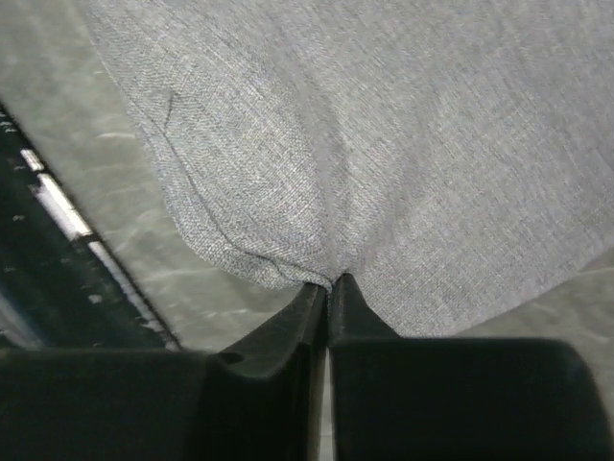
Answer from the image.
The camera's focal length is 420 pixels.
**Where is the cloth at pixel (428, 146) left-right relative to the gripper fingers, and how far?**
right 4.1 cm

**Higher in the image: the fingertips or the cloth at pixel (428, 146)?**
the cloth at pixel (428, 146)

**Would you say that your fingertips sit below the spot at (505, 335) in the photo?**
nope

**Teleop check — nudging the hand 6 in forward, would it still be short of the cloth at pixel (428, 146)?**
nope

